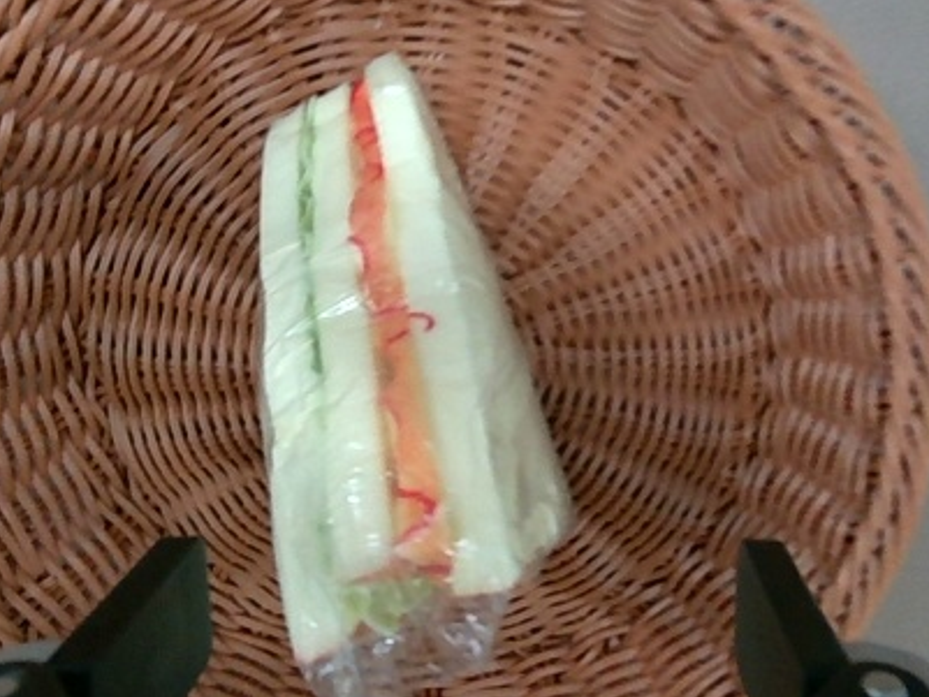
Question: Can you confirm the plastic-wrapped triangular white-bread sandwich at pixel (390,394) lies to the right of the end effector?
[A] No [B] Yes
Answer: A

Question: How far left or right should I steer the arm to line up with the round reddish-brown wicker basket at pixel (772,163)?
[A] 8 cm left [B] 8 cm right
Answer: B

Question: After a 7 cm push forward along its pointing axis, is the end effector still shy of the plastic-wrapped triangular white-bread sandwich at pixel (390,394)?
[A] No [B] Yes
Answer: A

Question: What forward distance along the gripper's pointing direction separates the fingertips from the round reddish-brown wicker basket at pixel (772,163)?
[A] 11 cm [B] 5 cm
Answer: A

